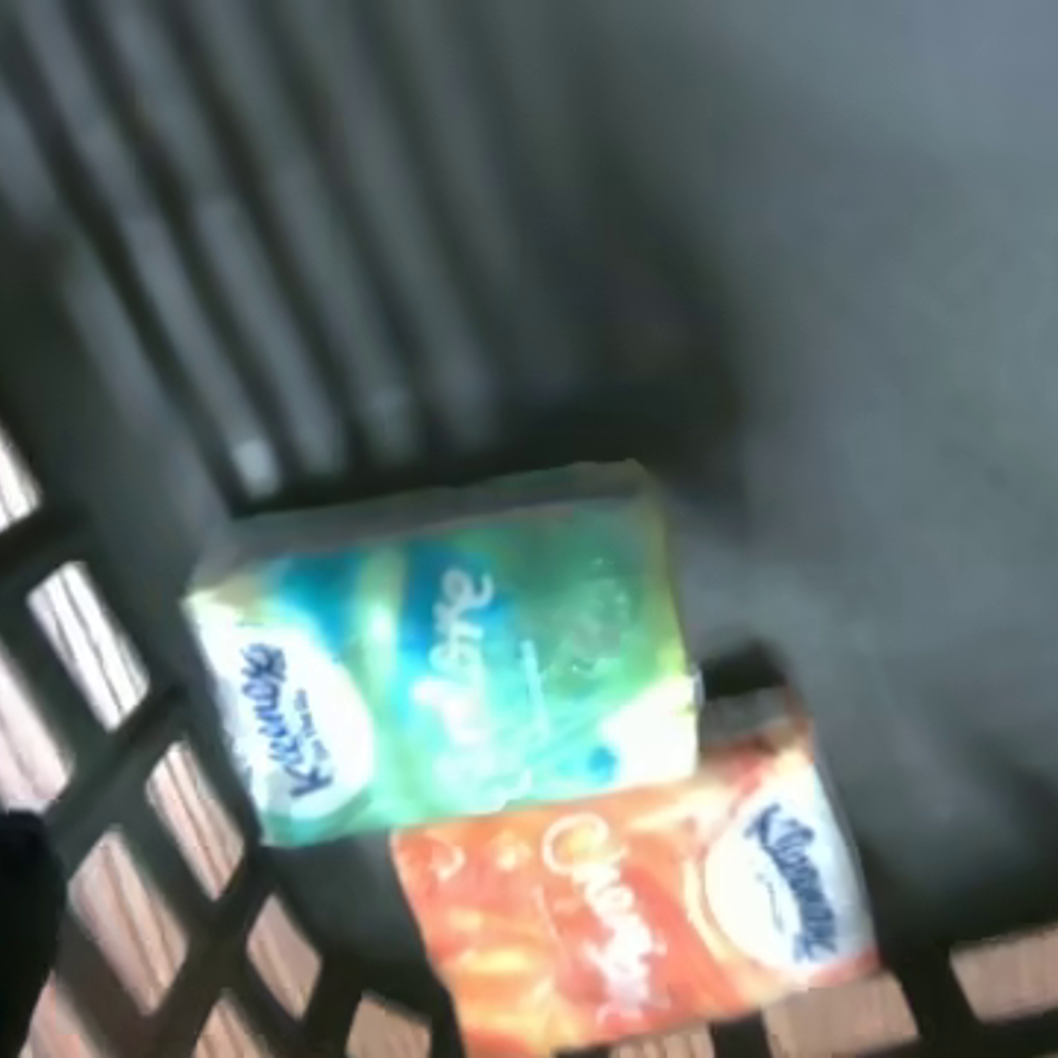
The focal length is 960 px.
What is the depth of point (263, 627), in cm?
14.1
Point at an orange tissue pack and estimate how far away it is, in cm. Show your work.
Position in the image: (630, 897)
Edges: (431, 959), (835, 824)
Span in pixels = √((835 − 431)² + (959 − 824)²) = 426 px
Physical span ≈ 7.1 cm
Distance from the camera = focal length × physical span ÷ span in pixels = 960 × 7.1 ÷ 426 = 16.0 cm
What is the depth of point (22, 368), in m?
0.142
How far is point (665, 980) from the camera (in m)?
0.160
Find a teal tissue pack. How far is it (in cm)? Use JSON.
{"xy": [442, 683], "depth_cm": 14.4}
